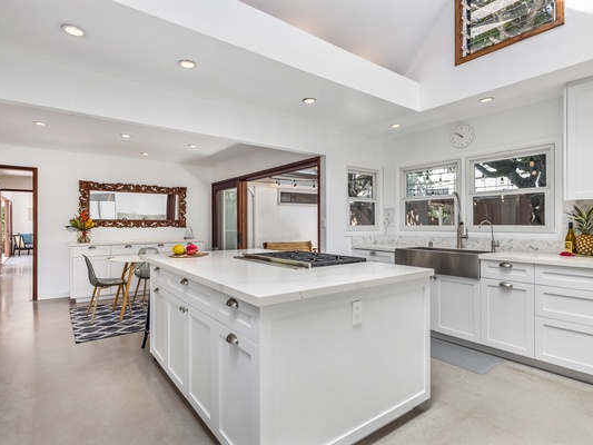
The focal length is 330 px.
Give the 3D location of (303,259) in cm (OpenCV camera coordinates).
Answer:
(5, 26, 229)

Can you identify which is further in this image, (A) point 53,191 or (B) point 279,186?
(B) point 279,186

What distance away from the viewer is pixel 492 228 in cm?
345

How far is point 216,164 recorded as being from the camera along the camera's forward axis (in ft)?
21.5

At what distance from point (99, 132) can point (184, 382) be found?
3.54 metres

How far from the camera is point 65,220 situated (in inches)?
212

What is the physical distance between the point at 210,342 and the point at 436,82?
3.01 meters

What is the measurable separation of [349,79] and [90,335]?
3608 millimetres

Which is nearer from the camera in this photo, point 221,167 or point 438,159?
point 438,159

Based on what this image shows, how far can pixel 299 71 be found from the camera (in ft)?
8.07

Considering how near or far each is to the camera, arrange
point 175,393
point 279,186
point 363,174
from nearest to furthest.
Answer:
point 175,393, point 363,174, point 279,186

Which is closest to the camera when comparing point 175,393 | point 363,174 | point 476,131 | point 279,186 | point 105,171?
point 175,393

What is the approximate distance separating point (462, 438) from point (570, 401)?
0.99 metres

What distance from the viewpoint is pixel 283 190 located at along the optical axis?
8.00 meters

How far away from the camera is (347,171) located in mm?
4257

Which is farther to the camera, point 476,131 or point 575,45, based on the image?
point 476,131

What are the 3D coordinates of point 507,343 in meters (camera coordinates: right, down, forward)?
(1.79, 1.02, 2.85)

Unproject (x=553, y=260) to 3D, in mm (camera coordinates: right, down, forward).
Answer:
(1967, 294, 2573)

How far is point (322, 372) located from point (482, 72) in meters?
2.77

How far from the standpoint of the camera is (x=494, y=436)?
1.86 metres

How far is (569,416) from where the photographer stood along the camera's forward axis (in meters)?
2.05

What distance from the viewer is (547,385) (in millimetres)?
2441

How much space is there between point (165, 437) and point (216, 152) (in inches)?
171
